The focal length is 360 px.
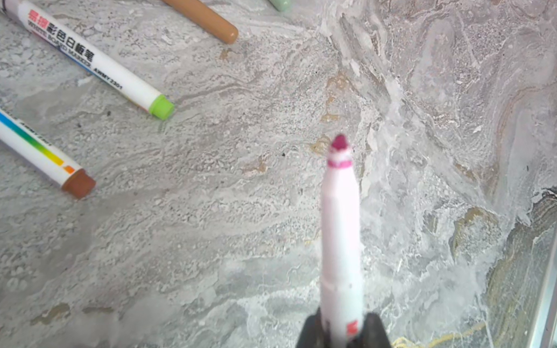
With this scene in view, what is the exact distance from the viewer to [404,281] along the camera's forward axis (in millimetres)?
215

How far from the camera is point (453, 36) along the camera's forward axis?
27.7 cm

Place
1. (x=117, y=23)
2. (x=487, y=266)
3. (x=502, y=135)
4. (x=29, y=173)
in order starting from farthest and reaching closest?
1. (x=502, y=135)
2. (x=487, y=266)
3. (x=117, y=23)
4. (x=29, y=173)

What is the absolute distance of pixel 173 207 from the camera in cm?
18.5

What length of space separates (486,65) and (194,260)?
270 millimetres

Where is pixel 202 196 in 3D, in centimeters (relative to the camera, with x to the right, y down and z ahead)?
(-3.5, 0.9, 19.0)

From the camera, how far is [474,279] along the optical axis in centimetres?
23.2

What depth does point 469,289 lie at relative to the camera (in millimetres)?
229

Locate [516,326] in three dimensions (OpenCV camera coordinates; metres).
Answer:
(0.162, 0.098, 0.235)

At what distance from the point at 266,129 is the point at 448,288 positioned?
0.484ft

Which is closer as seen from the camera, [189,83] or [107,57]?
[107,57]

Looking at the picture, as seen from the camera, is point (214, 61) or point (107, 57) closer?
point (107, 57)

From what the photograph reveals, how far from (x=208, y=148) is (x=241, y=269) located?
59 mm

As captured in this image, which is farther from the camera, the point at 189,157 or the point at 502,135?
the point at 502,135

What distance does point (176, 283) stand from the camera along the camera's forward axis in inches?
7.08

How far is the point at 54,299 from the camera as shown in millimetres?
166

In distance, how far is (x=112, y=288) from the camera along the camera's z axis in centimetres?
17.2

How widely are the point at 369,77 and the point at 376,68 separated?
1.1cm

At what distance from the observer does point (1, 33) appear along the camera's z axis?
0.583 feet

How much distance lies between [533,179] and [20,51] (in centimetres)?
34.2

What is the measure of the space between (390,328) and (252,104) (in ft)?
0.46

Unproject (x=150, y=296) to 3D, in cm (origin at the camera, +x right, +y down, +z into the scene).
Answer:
(-5.2, 4.8, 17.6)

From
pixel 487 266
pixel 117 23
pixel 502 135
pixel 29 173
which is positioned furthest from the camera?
pixel 502 135
